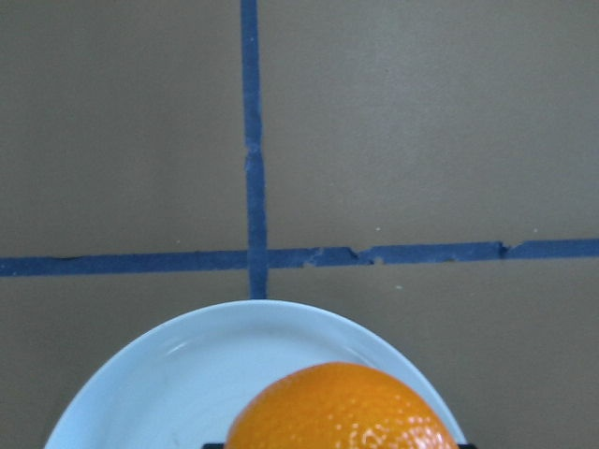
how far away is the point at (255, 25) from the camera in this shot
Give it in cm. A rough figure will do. 25cm or so.
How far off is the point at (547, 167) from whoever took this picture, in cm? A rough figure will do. Looks like 24cm.
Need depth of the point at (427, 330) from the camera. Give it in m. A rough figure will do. Approximately 0.21m.
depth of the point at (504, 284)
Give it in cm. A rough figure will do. That's 22cm.
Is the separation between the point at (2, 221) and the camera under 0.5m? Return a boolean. True
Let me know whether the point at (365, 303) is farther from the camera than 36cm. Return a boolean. False
